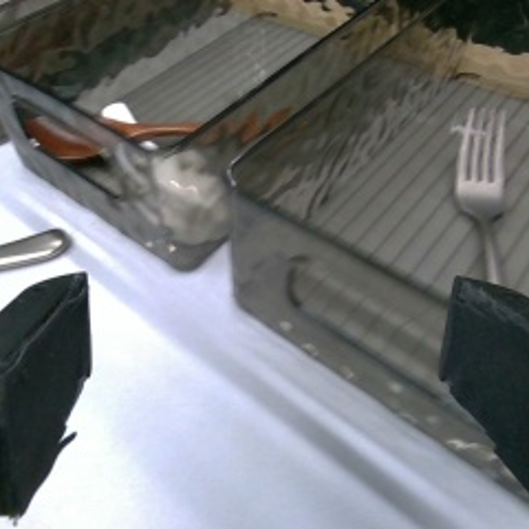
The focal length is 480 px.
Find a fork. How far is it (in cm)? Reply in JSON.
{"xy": [479, 179], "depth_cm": 26.2}
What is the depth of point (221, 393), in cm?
20.0
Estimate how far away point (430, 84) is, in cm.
30.0
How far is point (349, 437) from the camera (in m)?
0.184
